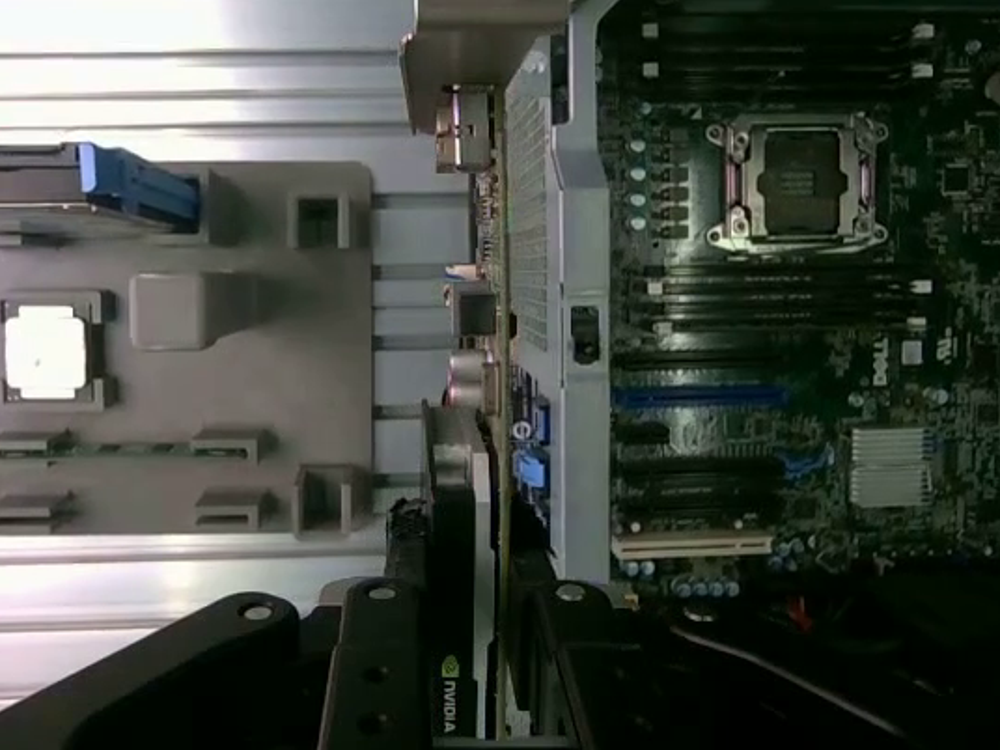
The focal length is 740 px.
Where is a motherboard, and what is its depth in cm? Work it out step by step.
Pixel: (818, 176)
Opposite edges: (813, 19), (813, 571)
Size in the image = 571 - 19 = 552 px
True size ~ 30.6 cm
Depth = focal length * true size / size in the image = 740 * 30.6 / 552 = 41.0 cm
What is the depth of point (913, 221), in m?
0.405
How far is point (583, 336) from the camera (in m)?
0.250
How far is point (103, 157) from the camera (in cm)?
24.9
